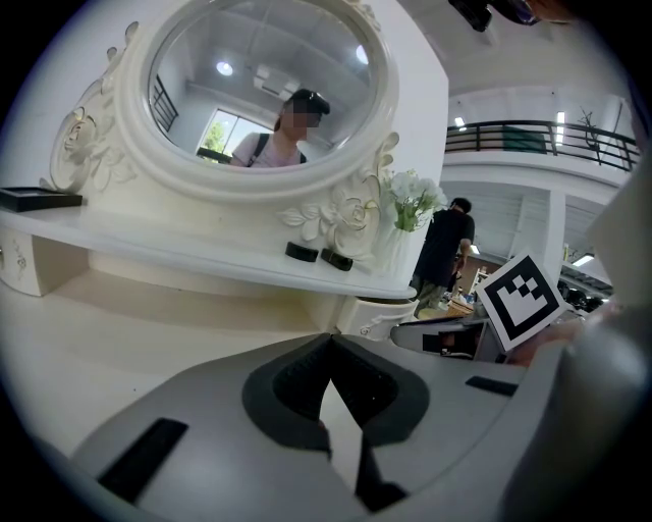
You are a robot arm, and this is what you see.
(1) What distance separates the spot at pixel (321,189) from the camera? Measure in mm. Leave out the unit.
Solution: 242
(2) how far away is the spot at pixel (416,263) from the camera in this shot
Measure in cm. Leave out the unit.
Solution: 56.4
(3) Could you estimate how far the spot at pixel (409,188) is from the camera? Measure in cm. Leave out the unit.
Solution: 29.1
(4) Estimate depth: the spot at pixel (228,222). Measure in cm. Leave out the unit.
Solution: 19.4
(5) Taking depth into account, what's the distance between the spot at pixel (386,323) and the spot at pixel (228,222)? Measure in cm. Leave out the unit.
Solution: 26.8
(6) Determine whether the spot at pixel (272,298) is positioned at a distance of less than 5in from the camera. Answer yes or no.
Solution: No
